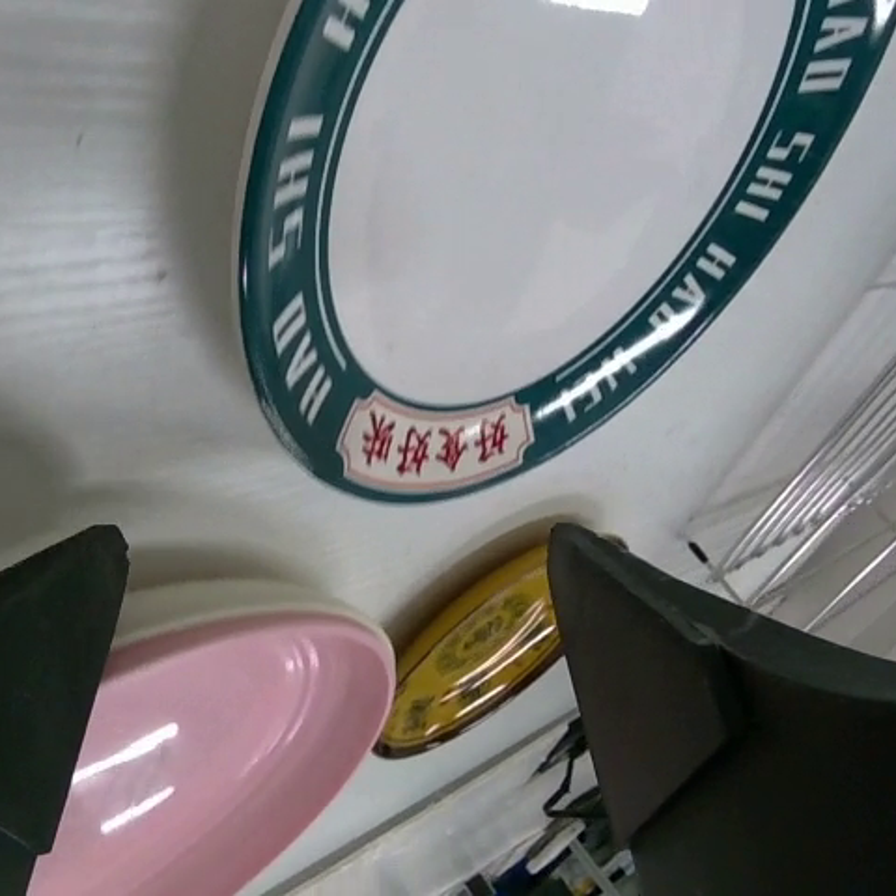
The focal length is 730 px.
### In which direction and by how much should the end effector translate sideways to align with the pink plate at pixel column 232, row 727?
Left by 3.6 cm

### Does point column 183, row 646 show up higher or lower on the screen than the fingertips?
Lower

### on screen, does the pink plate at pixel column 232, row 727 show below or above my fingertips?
Below

